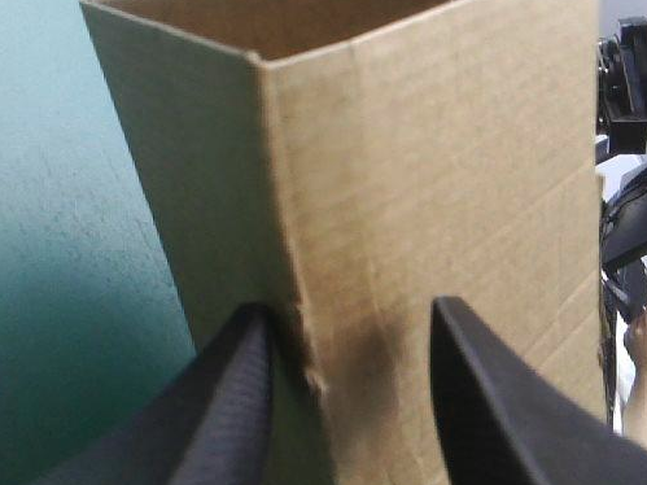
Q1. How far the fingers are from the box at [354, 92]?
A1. 4.8 cm in a straight line.

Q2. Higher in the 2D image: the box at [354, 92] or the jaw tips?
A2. The box at [354, 92] is higher in the 2D image.

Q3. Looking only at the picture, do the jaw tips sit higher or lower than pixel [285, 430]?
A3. The jaw tips are higher in the picture.

